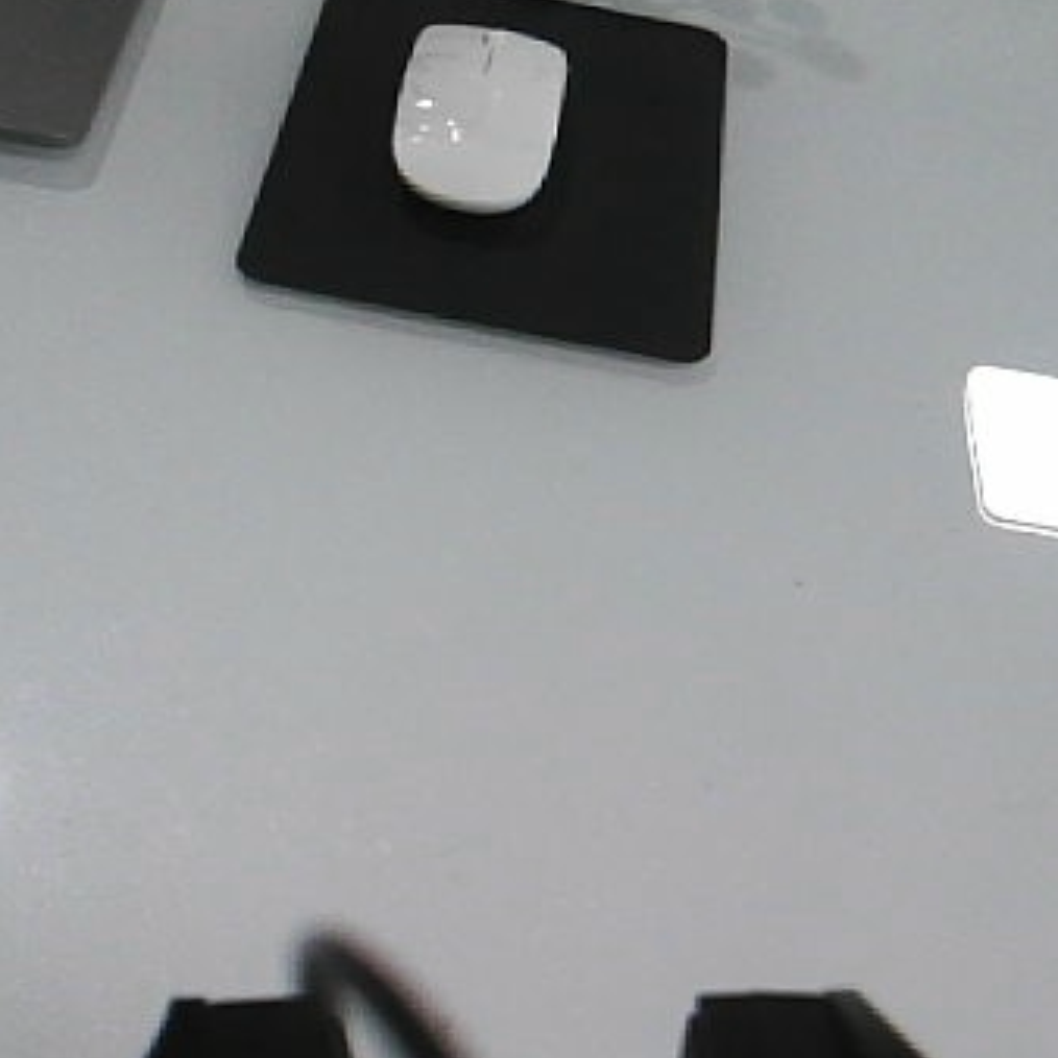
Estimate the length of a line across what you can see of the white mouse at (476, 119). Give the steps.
Physical size ≈ 5.7 cm
Opposite edges: (399, 104), (555, 135)
Apparent size = √((555 − 399)² + (135 − 104)²) = 159 px
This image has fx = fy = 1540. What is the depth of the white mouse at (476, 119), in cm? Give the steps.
Depth = focal length × physical size ÷ apparent size = 1540 × 5.7 ÷ 159 = 55.2 cm
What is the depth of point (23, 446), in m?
0.46
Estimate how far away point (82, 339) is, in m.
0.49
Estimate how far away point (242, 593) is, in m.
0.44
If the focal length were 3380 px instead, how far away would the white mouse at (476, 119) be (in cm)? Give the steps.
Depth = focal length × physical size ÷ apparent size = 3380 × 5.7 ÷ 159 = 121.2 cm
